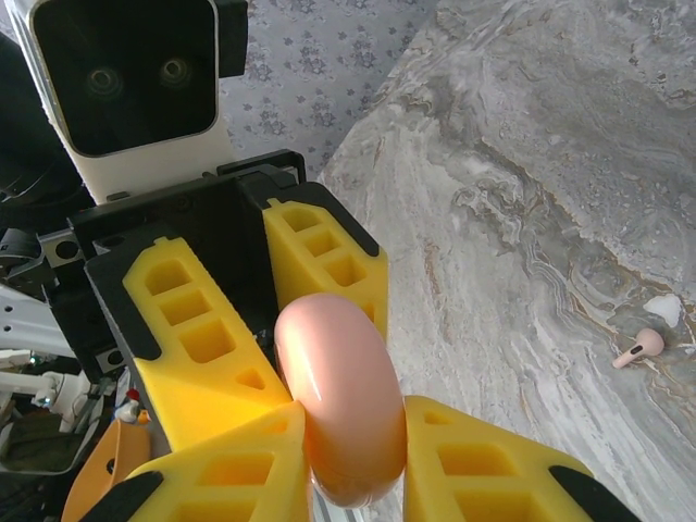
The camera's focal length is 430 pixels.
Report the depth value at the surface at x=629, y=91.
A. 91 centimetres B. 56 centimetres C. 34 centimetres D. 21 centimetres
C
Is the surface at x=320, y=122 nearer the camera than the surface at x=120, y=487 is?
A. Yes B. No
B
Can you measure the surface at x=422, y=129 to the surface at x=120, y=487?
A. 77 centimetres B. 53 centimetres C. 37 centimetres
B
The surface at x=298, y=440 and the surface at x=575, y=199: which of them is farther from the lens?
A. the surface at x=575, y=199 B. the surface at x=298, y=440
A
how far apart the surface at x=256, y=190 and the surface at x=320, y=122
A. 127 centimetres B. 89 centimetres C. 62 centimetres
C
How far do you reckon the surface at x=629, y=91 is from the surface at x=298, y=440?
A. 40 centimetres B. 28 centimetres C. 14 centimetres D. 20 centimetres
A
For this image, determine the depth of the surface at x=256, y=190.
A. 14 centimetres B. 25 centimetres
A
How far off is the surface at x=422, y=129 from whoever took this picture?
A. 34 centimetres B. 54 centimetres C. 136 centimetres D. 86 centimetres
B
